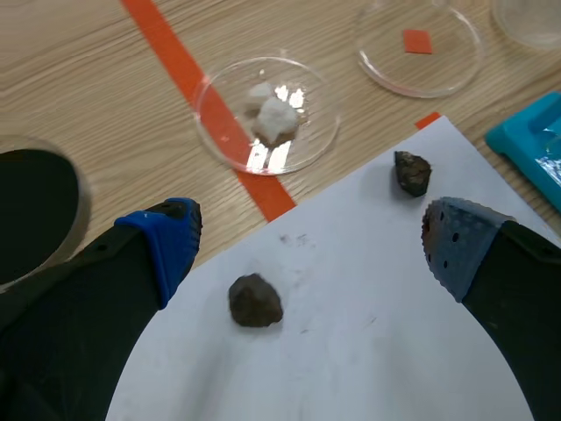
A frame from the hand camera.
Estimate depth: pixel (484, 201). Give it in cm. 20.5
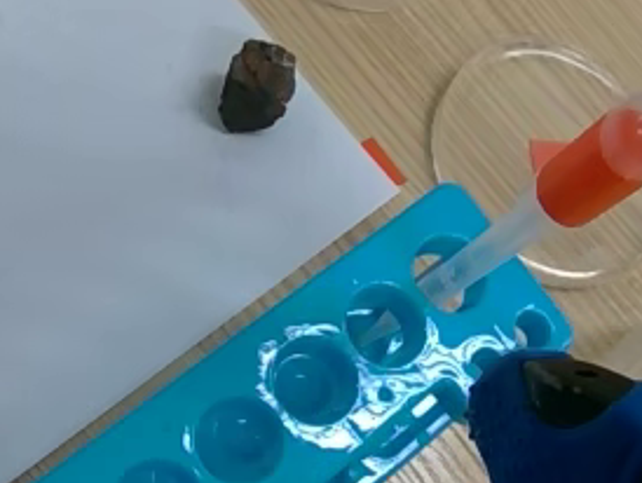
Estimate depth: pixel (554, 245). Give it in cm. 32.8
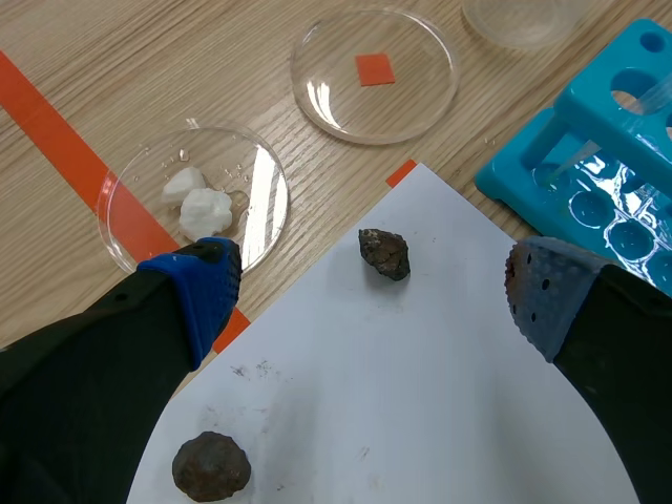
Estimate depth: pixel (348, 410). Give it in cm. 17.7
